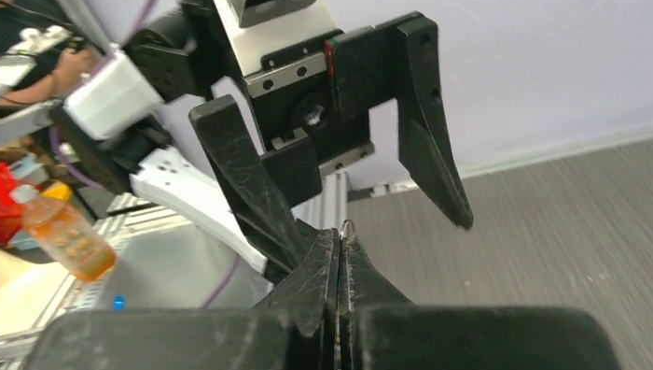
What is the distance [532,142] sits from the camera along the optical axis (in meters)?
0.750

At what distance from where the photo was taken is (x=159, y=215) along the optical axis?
88.6cm

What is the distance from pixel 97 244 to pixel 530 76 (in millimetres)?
826

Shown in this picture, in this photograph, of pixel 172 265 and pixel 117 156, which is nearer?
pixel 117 156

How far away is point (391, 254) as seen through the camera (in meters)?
0.611

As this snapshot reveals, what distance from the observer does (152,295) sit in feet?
2.297

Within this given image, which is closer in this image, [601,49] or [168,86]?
[168,86]

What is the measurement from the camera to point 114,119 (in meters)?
0.426

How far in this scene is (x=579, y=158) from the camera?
64.7 centimetres

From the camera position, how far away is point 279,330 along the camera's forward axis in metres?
0.038

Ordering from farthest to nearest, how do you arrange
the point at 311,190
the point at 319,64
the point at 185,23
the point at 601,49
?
the point at 601,49, the point at 185,23, the point at 311,190, the point at 319,64

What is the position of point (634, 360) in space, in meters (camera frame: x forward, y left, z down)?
(0.399, -0.325, 0.184)

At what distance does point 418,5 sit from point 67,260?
0.729m

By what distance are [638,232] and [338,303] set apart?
593mm

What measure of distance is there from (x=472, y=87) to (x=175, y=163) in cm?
49.5

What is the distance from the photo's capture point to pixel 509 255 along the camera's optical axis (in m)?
0.544

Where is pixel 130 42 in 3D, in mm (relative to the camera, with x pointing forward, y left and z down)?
(317, 150, -109)

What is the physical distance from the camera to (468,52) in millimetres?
652

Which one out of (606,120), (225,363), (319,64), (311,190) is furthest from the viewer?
(606,120)

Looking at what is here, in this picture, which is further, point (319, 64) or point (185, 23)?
point (185, 23)

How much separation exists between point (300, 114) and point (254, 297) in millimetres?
455

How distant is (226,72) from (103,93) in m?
0.162

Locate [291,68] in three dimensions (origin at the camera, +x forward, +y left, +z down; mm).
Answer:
(217, 18, -62)
